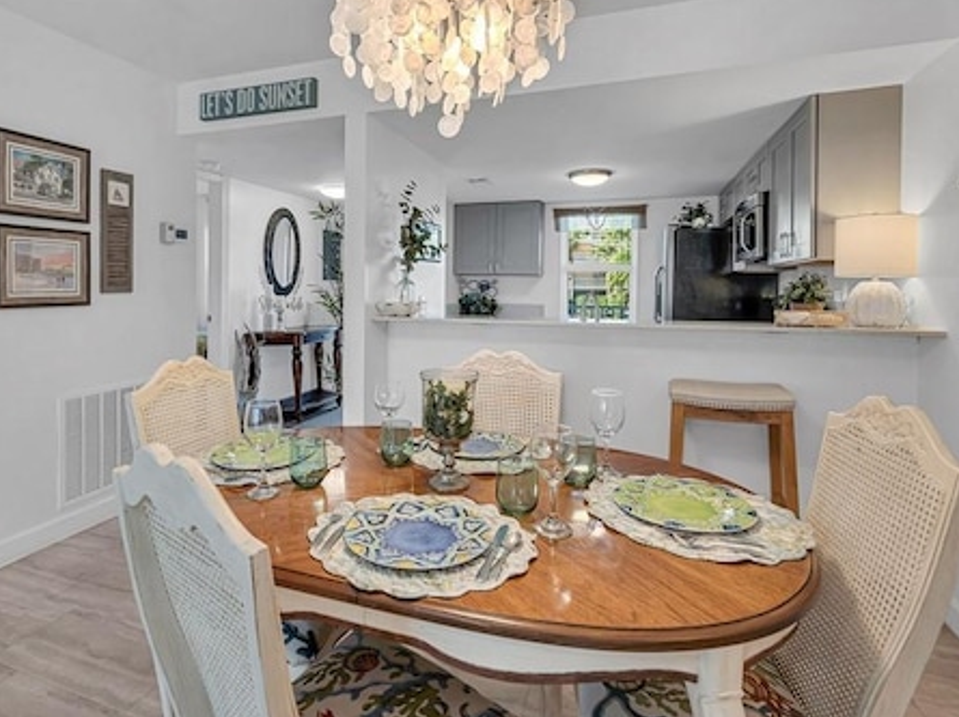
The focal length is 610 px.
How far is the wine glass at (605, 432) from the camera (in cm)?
147.1
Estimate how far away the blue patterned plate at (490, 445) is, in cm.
171.3
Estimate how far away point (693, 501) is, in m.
1.305
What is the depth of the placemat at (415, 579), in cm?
103.9
